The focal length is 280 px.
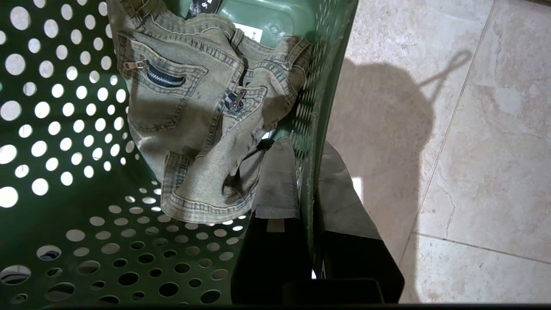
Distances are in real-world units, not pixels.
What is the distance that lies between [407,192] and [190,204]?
359 millimetres

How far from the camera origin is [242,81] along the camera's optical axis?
1.214 ft

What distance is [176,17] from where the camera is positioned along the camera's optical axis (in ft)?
1.193

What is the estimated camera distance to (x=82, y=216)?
0.903ft

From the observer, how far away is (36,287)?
0.666 ft

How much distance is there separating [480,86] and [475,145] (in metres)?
0.096

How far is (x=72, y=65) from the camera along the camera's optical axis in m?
0.282

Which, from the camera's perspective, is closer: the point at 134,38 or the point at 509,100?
the point at 134,38

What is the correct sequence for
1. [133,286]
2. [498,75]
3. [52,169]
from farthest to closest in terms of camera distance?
[498,75], [52,169], [133,286]

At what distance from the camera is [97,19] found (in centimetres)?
30.2

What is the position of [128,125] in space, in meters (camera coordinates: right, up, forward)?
(-0.202, 0.039, 0.379)

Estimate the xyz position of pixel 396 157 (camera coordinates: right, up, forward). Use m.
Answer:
(0.202, -0.005, 0.459)

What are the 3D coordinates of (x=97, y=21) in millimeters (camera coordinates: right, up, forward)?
(-196, 147, 302)

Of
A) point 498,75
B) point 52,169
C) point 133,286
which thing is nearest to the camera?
point 133,286

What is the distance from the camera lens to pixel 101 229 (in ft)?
0.887

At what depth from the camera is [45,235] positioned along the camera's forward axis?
0.245 m

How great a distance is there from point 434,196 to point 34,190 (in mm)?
544

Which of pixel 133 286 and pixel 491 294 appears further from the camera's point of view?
pixel 491 294

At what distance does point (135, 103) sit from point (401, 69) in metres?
0.395

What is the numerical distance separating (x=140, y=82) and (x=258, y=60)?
0.511 feet

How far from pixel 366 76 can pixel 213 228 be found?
1.062 feet

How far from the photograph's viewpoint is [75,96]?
11.57 inches
